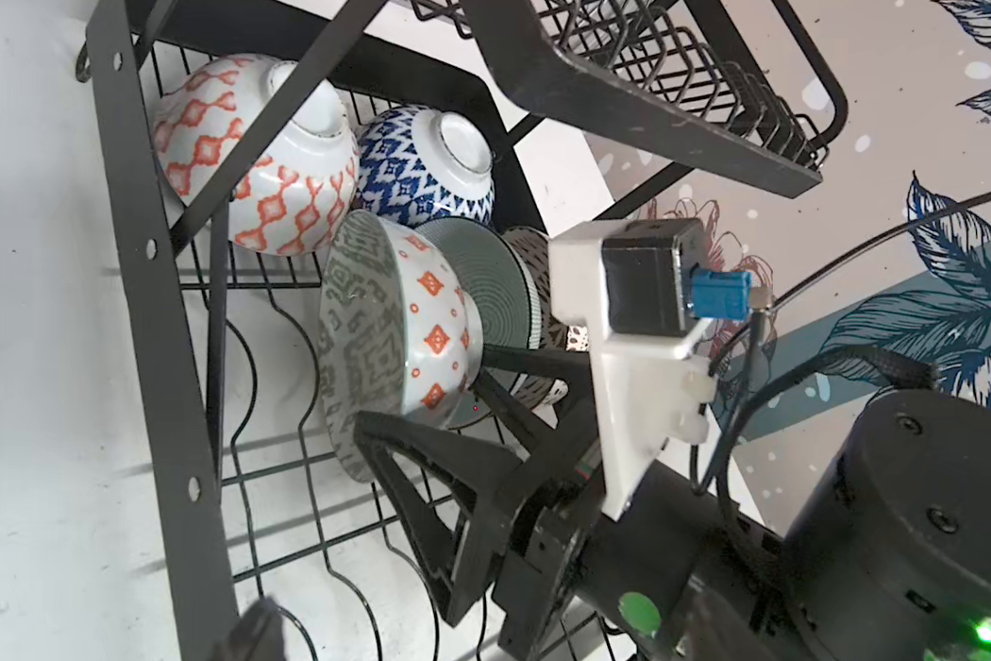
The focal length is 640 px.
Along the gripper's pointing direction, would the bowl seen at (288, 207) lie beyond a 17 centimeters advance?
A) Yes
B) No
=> A
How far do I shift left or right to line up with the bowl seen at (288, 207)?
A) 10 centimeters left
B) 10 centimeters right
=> A
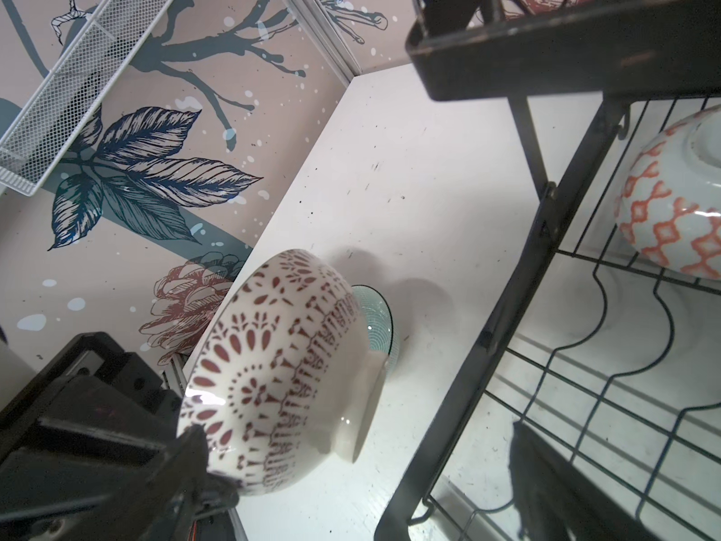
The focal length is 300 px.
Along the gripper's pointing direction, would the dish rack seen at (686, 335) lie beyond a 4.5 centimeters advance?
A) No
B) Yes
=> B
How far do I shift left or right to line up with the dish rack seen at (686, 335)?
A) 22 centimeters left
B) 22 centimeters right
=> B
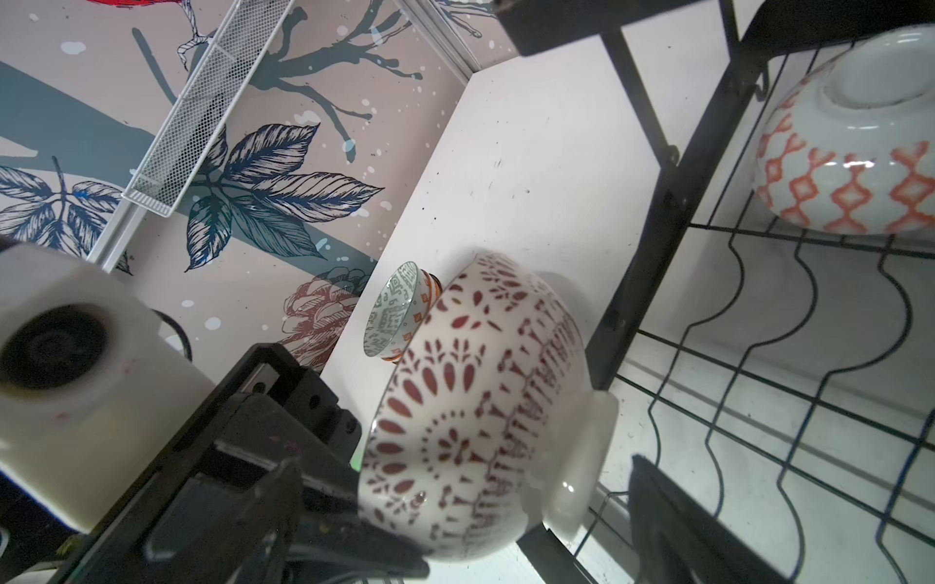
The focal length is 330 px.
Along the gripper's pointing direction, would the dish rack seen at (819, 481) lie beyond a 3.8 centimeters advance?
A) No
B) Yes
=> B
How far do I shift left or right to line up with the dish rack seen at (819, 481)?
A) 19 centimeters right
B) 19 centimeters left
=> A
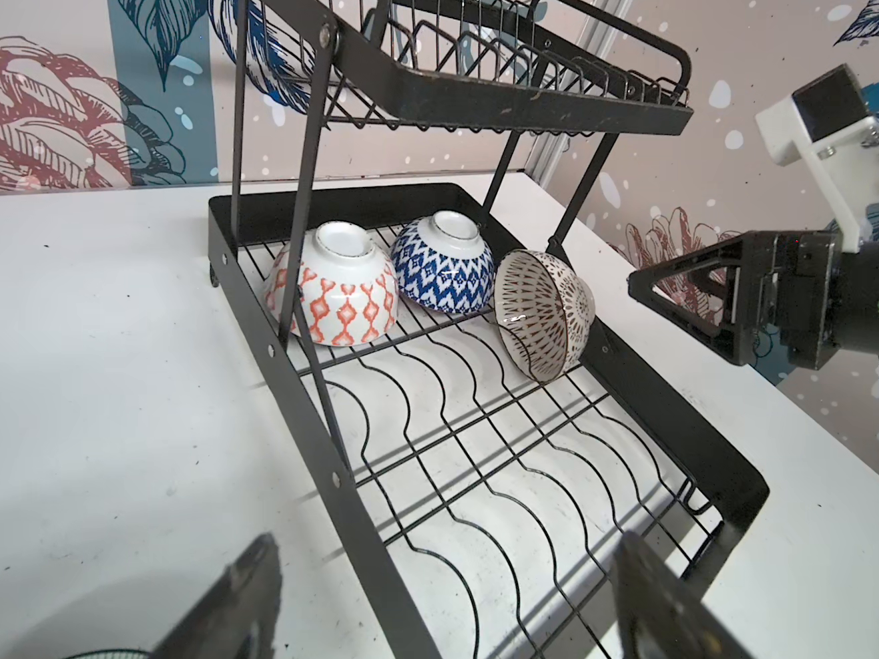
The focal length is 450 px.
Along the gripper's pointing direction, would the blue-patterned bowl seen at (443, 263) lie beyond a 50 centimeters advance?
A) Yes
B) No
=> B
